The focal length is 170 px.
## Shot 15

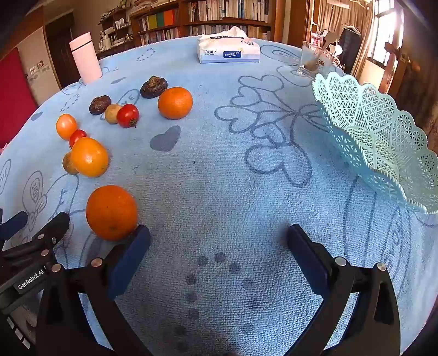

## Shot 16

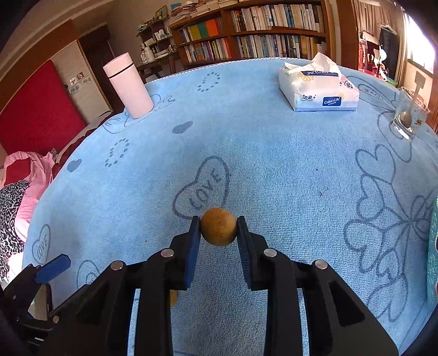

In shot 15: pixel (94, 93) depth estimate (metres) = 0.244
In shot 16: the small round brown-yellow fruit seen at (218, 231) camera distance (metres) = 0.108
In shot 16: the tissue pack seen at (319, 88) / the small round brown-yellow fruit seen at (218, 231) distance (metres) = 0.237
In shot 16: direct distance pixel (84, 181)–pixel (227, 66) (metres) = 0.392
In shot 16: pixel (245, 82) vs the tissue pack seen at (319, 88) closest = tissue pack seen at (319, 88)
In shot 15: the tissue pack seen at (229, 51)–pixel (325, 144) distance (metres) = 0.260
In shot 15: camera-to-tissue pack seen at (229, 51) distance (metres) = 0.262
